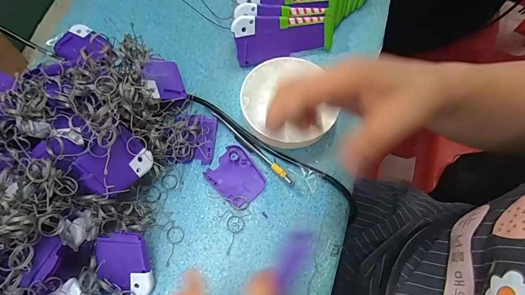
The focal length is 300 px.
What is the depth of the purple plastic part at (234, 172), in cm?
32.8
